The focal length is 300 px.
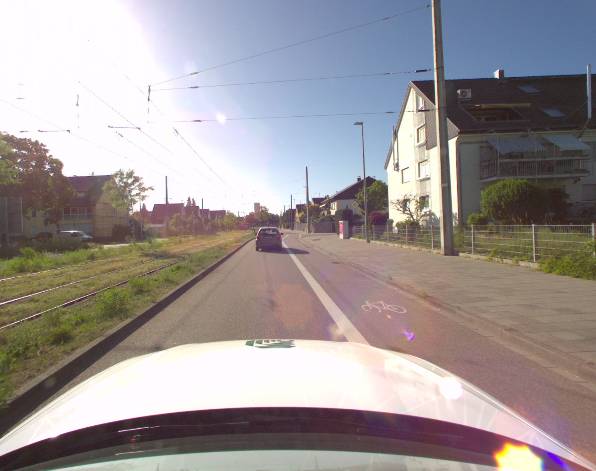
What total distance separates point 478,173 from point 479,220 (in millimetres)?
4367

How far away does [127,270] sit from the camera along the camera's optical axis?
10.3 m

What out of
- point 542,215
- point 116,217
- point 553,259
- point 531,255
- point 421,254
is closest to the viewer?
point 553,259

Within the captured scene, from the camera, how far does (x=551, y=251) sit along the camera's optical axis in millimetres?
8927

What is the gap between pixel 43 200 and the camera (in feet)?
91.6

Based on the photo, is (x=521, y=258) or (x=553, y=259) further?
(x=521, y=258)

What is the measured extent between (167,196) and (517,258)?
2102 inches

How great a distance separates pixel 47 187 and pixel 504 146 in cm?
4156

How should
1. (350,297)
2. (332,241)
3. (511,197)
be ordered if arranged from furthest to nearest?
(332,241), (511,197), (350,297)

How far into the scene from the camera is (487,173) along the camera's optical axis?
20.6m

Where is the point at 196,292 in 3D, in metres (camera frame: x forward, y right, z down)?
(7.07, -2.53, 1.38)

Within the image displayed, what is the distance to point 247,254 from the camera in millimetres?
16593

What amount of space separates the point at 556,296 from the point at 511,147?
17638mm

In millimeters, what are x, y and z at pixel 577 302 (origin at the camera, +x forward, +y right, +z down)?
(5567, 4592, 1097)

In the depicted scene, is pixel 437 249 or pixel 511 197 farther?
pixel 511 197

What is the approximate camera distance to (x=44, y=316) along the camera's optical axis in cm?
413

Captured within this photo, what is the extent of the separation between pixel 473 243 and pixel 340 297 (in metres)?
9.94

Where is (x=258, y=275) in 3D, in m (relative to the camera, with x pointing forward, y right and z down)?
(9.63, -1.34, 1.28)

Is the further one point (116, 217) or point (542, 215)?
point (116, 217)

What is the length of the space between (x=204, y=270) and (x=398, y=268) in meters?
6.41

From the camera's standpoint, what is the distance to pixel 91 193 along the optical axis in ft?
154

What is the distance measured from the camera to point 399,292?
7.37 m

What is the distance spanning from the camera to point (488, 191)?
1776 cm
